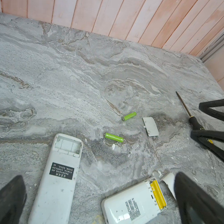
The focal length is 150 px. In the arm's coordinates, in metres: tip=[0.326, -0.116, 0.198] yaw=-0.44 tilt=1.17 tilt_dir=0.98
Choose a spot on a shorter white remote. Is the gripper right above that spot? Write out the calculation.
Shorter white remote: at (132, 206)
Going straight down, the gripper lands at: (57, 208)
Offset right in the picture ≈ 0.128 m
Offset up in the picture ≈ 0.004 m
Picture right, in the arm's axes = (cos(yaw), sin(yaw)) = (cos(-0.44), sin(-0.44)) = (0.905, -0.426)
Picture up, in the arm's axes = (-sin(yaw), cos(yaw)) = (0.426, 0.905)
Move = offset right × picture right + offset up × picture up = 0.128 × (0.905, -0.426) + 0.004 × (0.426, 0.905) = (0.118, -0.051) m
Target = tip + move = (0.326, -0.116) + (0.118, -0.051) = (0.444, -0.167) m
Distance to move = √(0.118² + (-0.051)²) = 0.129 m
Lined up (within 0.02 m)? 0.129 ≥ 0.02, so no
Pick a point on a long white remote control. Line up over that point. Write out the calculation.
Long white remote control: at (58, 181)
Going straight down, the gripper lands at: (57, 208)
Offset right in the picture ≈ -0.003 m
Offset up in the picture ≈ 0.033 m
Picture right, in the arm's axes = (cos(yaw), sin(yaw)) = (cos(-0.44), sin(-0.44)) = (0.905, -0.426)
Picture up, in the arm's axes = (-sin(yaw), cos(yaw)) = (0.426, 0.905)
Move = offset right × picture right + offset up × picture up = -0.003 × (0.905, -0.426) + 0.033 × (0.426, 0.905) = (0.011, 0.031) m
Target = tip + move = (0.326, -0.116) + (0.011, 0.031) = (0.337, -0.085) m
Distance to move = √(0.011² + 0.031²) = 0.033 m
Lined up before the move (within 0.02 m)? 0.033 ≥ 0.02, so no
